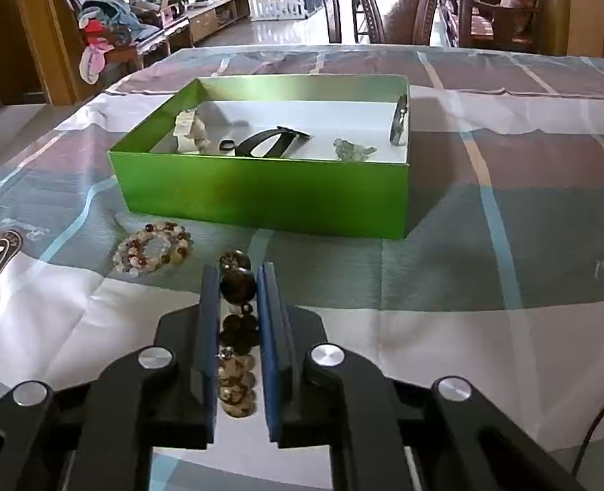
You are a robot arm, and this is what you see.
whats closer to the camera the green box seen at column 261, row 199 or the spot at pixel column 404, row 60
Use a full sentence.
Of the green box seen at column 261, row 199 and the spot at pixel column 404, row 60, the camera is closer to the green box seen at column 261, row 199.
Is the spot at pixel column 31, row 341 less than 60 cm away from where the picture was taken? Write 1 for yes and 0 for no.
1
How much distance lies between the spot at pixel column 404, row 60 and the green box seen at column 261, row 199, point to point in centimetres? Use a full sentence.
Measured point to point, the spot at pixel column 404, row 60 and the green box seen at column 261, row 199 are 51.6 cm apart.
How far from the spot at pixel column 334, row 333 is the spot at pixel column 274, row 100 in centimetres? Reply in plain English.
Straight-line distance, the spot at pixel column 274, row 100 to the spot at pixel column 334, row 333: 32.6 cm.
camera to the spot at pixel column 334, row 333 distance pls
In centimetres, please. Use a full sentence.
From the viewpoint of this photo, the spot at pixel column 334, row 333 is 28.3 cm away.
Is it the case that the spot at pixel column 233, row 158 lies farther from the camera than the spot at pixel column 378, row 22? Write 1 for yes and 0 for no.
0
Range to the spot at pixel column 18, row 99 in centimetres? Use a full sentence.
The distance from the camera to the spot at pixel column 18, row 99 is 322.8 cm.
